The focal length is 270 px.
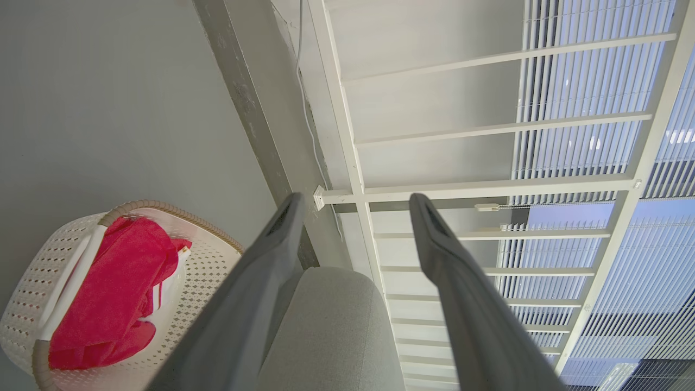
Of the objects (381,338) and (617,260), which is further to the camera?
(617,260)

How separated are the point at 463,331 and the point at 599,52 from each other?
3.177 feet

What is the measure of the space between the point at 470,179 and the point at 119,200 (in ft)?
3.600

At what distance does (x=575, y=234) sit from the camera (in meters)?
0.901

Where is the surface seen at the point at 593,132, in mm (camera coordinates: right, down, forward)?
(755, -165, 779)

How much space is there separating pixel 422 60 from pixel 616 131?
62.8cm

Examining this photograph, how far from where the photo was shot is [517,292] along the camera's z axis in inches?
43.20

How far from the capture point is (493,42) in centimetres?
80.9

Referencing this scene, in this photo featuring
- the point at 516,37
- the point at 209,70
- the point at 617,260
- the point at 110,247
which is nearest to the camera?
the point at 110,247

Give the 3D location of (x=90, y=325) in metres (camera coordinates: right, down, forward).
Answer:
(-0.291, 0.158, 0.285)

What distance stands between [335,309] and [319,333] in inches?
2.66

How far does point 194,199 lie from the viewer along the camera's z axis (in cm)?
54.5

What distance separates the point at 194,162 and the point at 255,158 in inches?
8.21

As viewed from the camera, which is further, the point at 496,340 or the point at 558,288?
the point at 558,288

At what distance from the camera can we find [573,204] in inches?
34.80

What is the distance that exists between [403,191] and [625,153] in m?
0.701

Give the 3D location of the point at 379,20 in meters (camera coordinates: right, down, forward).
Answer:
(0.107, -0.531, 0.837)

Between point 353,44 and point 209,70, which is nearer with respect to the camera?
point 209,70

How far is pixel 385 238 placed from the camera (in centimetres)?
101.8

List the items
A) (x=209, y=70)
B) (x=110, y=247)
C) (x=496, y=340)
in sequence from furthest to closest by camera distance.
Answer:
(x=209, y=70)
(x=110, y=247)
(x=496, y=340)

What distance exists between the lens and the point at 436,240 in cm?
8.0

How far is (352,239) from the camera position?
4.214 feet

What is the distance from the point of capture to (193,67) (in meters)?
0.561
